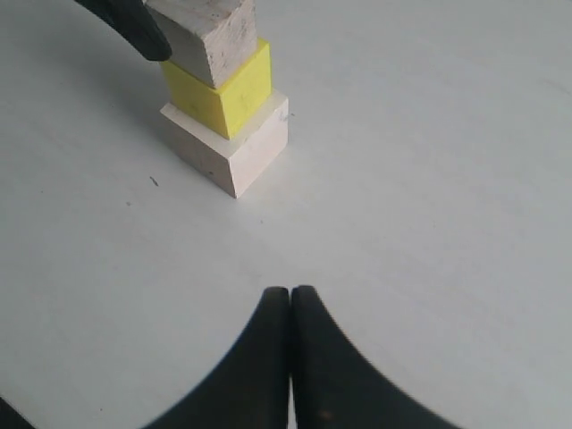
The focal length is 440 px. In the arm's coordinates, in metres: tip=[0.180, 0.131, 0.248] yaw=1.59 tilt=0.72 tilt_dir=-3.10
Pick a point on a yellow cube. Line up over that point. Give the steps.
Yellow cube: at (223, 109)
Going straight down, the gripper lands at: (284, 351)
Gap right in the image ≈ -0.048 m
Gap up in the image ≈ 0.167 m
Image right, in the arm's axes = (cos(yaw), sin(yaw)) = (cos(1.59), sin(1.59)) = (-0.019, 1.000)
Image up, in the arm's axes = (-sin(yaw), cos(yaw)) = (-1.000, -0.019)
Move = gap right × image right + gap up × image up = -0.048 × (-0.019, 1.000) + 0.167 × (-1.000, -0.019) = (-0.166, -0.051) m
New position = tip + move = (0.180, 0.131) + (-0.166, -0.051) = (0.014, 0.080) m
Distance to move = √((-0.166)² + (-0.051)²) = 0.174 m
Lined up before moving (within 0.02 m)? 0.174 ≥ 0.02, so no
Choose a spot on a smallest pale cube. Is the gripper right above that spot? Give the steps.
Smallest pale cube: at (233, 163)
Going straight down, the gripper lands at: (284, 351)
Gap right in the image ≈ -0.045 m
Gap up in the image ≈ 0.148 m
Image right, in the arm's axes = (cos(yaw), sin(yaw)) = (cos(1.59), sin(1.59)) = (-0.019, 1.000)
Image up, in the arm's axes = (-sin(yaw), cos(yaw)) = (-1.000, -0.019)
Move = gap right × image right + gap up × image up = -0.045 × (-0.019, 1.000) + 0.148 × (-1.000, -0.019) = (-0.147, -0.048) m
New position = tip + move = (0.180, 0.131) + (-0.147, -0.048) = (0.033, 0.083) m
Distance to move = √((-0.147)² + (-0.048)²) = 0.155 m
Lined up (within 0.02 m)? 0.155 ≥ 0.02, so no
